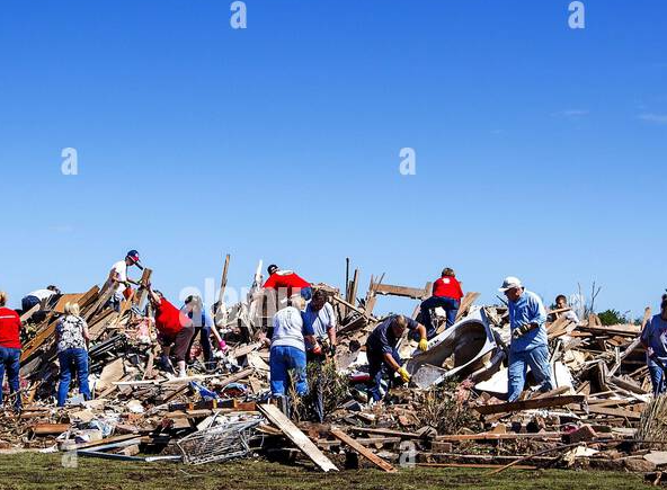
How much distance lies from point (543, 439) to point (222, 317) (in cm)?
1318

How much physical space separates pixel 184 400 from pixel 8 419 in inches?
124

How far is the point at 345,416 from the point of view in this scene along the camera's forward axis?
57.3 feet

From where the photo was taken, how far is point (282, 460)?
15.6 m

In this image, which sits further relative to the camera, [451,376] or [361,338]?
[361,338]

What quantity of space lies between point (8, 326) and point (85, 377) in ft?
4.99

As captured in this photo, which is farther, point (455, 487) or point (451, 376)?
point (451, 376)

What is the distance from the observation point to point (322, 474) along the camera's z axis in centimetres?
1456

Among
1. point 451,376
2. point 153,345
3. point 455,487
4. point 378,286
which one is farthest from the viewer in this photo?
point 378,286

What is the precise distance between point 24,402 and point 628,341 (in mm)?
13010

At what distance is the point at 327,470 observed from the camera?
1473 centimetres

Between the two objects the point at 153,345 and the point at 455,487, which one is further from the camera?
the point at 153,345

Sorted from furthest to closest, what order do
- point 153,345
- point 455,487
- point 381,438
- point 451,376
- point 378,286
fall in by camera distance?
point 378,286, point 153,345, point 451,376, point 381,438, point 455,487

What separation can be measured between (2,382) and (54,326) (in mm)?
5194

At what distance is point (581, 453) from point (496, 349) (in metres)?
6.32

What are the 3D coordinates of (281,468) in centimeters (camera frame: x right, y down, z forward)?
(-61, 263, 1505)

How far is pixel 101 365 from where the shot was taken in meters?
25.6

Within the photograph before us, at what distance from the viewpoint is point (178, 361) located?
25.6 meters

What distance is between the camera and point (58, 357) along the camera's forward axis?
2094 cm

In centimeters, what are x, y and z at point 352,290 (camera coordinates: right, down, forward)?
(43, 107, 3059)

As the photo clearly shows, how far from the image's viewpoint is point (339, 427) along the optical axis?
16.4 metres

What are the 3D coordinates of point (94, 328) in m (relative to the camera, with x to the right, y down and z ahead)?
(-4.99, 1.73, 26.55)

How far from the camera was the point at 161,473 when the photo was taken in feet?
47.9
